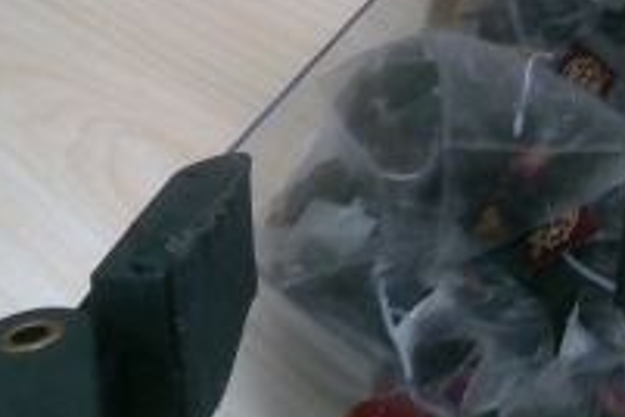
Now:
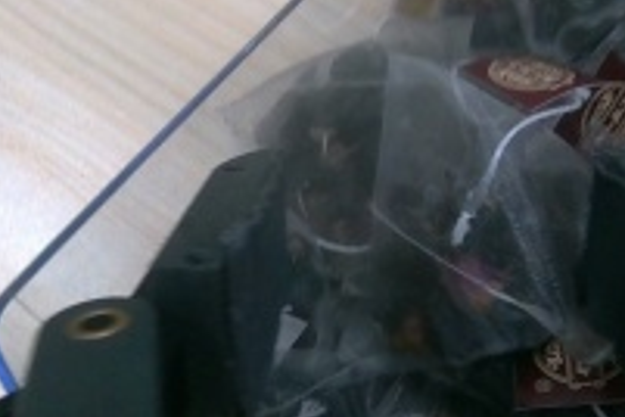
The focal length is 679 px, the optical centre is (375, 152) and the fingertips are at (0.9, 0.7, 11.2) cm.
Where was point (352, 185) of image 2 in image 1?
[402, 136]
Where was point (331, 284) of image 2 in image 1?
[391, 201]
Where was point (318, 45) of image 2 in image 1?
[374, 39]
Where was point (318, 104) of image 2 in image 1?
[377, 81]
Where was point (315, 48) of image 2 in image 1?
[372, 41]
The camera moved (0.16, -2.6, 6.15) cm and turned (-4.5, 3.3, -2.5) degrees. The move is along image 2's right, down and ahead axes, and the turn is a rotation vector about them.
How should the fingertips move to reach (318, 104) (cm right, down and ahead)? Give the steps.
Same point in image 1: (377, 81)
Lens distortion: small
With the camera's turn undone = (377, 81) rotated by (4.5, -3.3, 2.5) degrees = (342, 26)
Disparity in y = 26 − 104 = -78 px
Pixels from centre = 26 − 152 = -126 px
Depth = (focal length × move down − pixels from centre × move ahead) ÷ disparity = (679 × (-2.6) − (-126) × 6.15) ÷ (-78) = (-1765.4 − (-774.9)) ÷ (-78) = -990.5 ÷ (-78) = 12.7 cm
Right of the camera = (x − centre x) × depth ÷ focal length = (318 − 375) × 12.7 ÷ 679 = -1.1 cm
Down from the camera = (y − centre y) × depth ÷ focal length = (104 − 152) × 12.7 ÷ 679 = -0.9 cm
Offset = (right, down, depth) − fingertips = (-1.1, -0.9, 12.7) − (0.9, 0.7, 11.2) = (-2.0, -1.6, 1.5) cm
Would closing now pinch that exact spot? no
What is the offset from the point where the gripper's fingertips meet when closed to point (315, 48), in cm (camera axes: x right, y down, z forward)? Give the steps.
Same point in image 1: (372, 41)
Lens distortion: small
With the camera's turn undone = (372, 41) rotated by (4.5, -3.3, 2.5) degrees = (339, -16)
Disparity in y = -16 − 48 = -64 px
Pixels from centre = -16 − 152 = -168 px
Depth = (focal length × move down − pixels from centre × move ahead) ÷ disparity = (679 × (-2.6) − (-168) × 6.15) ÷ (-64) = (-1765.4 − (-1033.2)) ÷ (-64) = -732.2 ÷ (-64) = 11.4 cm
Right of the camera = (x − centre x) × depth ÷ focal length = (315 − 375) × 11.4 ÷ 679 = -1.0 cm
Down from the camera = (y − centre y) × depth ÷ focal length = (48 − 152) × 11.4 ÷ 679 = -1.7 cm
Offset = (right, down, depth) − fingertips = (-1.0, -1.7, 11.4) − (0.9, 0.7, 11.2) = (-1.9, -2.4, 0.2) cm
Would closing now pinch that exact spot? no
